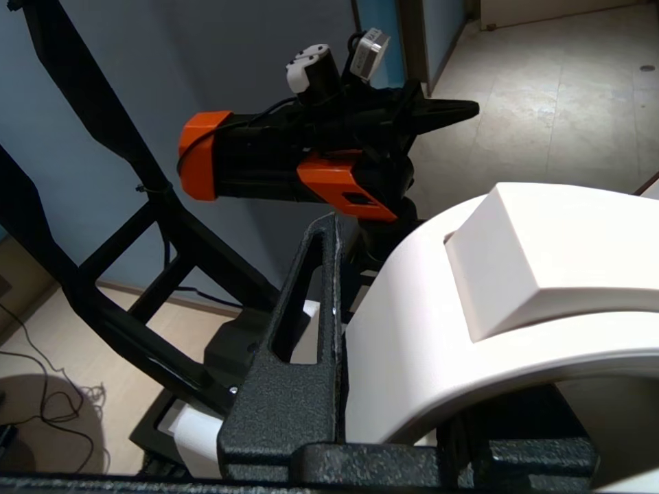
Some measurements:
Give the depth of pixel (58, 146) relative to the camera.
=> It's 1175 mm away.
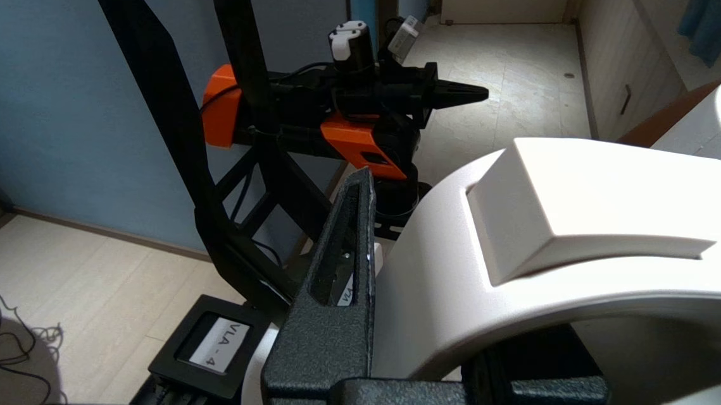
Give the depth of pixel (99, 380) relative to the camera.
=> It's 1174 mm away.
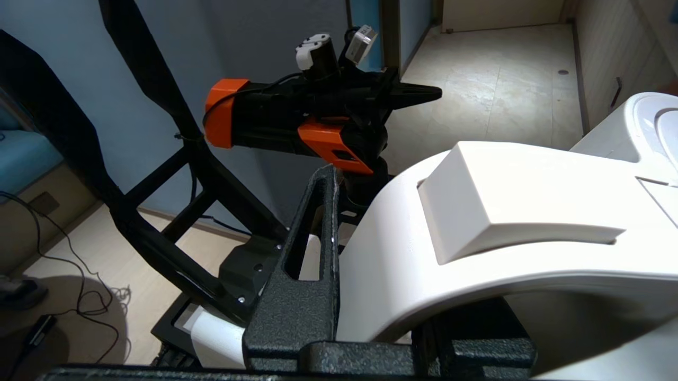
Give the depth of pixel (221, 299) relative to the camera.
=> It's 258 mm away.
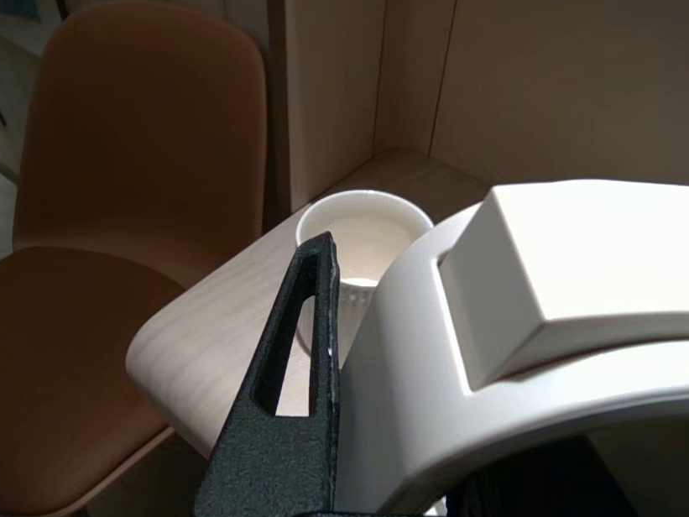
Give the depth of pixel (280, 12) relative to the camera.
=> It's 444 mm away.
